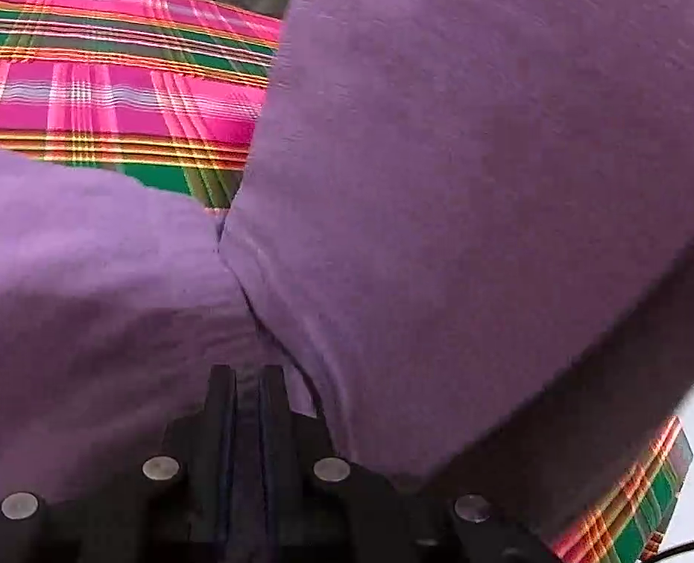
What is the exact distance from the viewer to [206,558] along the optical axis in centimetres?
6.2

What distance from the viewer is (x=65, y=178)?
134 mm

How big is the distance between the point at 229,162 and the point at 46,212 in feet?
0.495

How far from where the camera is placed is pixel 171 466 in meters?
0.074

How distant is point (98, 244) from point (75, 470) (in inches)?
2.79

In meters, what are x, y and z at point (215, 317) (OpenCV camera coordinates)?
(-0.041, 0.012, 0.140)

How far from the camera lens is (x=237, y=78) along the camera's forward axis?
36.1cm

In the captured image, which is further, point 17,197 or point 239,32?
point 239,32

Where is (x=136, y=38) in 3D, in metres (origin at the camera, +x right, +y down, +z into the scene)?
(-0.185, -0.227, 0.345)

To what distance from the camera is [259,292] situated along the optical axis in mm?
151

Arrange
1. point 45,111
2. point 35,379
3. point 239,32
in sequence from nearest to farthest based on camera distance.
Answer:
1. point 35,379
2. point 45,111
3. point 239,32

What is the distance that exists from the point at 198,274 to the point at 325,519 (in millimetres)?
98

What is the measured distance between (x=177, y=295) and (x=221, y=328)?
17mm

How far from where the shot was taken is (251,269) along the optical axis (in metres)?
0.155

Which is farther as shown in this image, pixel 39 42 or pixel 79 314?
pixel 39 42

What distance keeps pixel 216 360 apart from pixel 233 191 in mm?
136

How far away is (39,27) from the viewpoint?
28.9 cm

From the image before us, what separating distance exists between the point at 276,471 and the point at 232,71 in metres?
0.376

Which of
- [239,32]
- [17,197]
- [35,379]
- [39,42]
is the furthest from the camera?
[239,32]

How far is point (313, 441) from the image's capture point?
0.294 ft

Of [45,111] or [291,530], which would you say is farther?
[45,111]

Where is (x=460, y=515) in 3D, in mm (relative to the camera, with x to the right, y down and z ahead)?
(21, 39, 68)

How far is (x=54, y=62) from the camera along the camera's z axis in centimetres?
25.5
